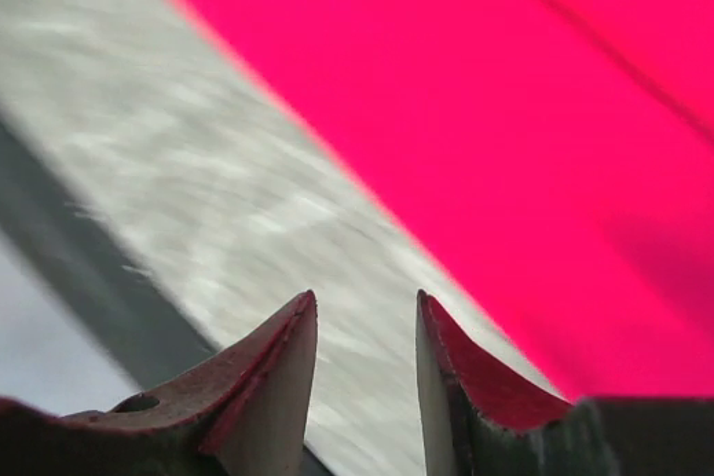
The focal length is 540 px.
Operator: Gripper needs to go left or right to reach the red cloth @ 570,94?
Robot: Right
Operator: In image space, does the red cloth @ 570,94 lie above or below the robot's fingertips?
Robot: Above
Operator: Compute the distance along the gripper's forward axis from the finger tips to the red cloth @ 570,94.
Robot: 89 millimetres
